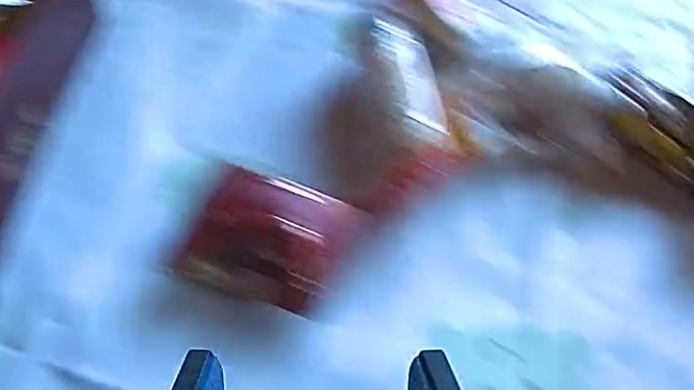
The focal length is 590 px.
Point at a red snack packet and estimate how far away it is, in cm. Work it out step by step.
Pixel: (264, 242)
Endpoints: (196, 213), (333, 268)
Size in pixels = √((333 − 196)² + (268 − 213)²) = 148 px
Real size ≈ 5.0 cm
Distance from the camera = focal length × real size / size in pixels = 590 × 5.0 / 148 = 19.9 cm
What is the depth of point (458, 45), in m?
0.25
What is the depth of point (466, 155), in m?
0.23
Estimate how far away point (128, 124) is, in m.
0.27
